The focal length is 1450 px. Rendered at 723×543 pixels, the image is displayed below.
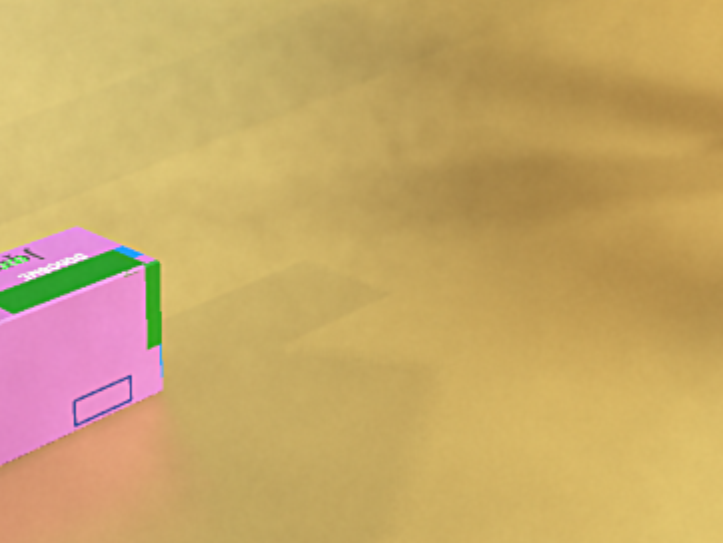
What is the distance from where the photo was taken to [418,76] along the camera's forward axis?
0.768m

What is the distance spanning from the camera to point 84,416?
425mm

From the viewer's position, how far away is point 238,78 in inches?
29.77

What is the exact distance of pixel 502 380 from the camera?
0.467 metres
